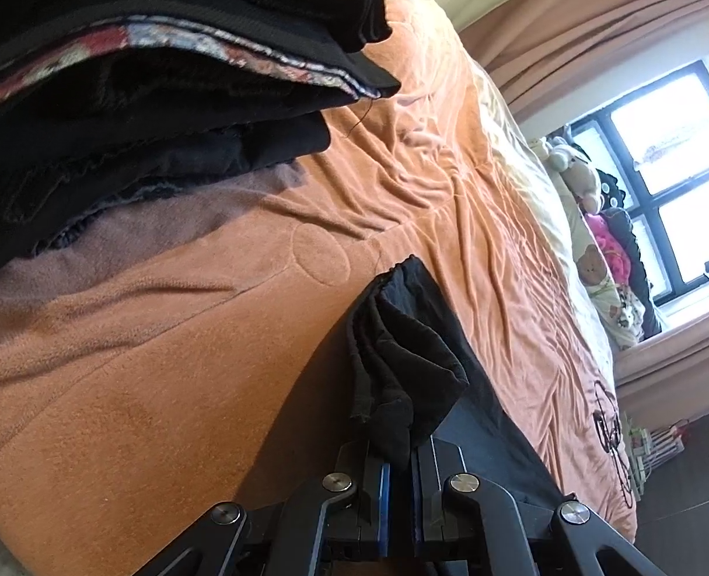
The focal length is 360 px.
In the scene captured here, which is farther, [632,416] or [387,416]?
[632,416]

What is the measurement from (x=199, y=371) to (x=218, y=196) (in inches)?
4.52

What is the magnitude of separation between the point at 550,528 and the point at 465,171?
0.75 meters

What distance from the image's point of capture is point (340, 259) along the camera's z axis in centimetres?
28.4

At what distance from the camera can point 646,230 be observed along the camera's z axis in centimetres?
191.5

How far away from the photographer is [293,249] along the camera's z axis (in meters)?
0.25

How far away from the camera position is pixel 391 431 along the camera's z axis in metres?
0.10

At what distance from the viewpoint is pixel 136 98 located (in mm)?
89

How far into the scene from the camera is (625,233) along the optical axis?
1.51 meters

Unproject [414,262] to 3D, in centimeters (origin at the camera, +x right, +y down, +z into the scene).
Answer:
(5.2, -2.3, 31.6)

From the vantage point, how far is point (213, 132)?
0.629ft

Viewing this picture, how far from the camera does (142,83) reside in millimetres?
86

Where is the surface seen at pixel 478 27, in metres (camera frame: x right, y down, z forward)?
(0.507, -1.188, 1.230)

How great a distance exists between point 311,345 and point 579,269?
67.20 inches

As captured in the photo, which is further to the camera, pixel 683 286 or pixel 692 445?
pixel 683 286

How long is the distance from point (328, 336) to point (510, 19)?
1.64 m

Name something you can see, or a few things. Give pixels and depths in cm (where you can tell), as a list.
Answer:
- dark pants (409,344)
- orange fleece blanket (171,321): 15.7 cm

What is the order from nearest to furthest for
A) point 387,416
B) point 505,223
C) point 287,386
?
point 387,416 → point 287,386 → point 505,223
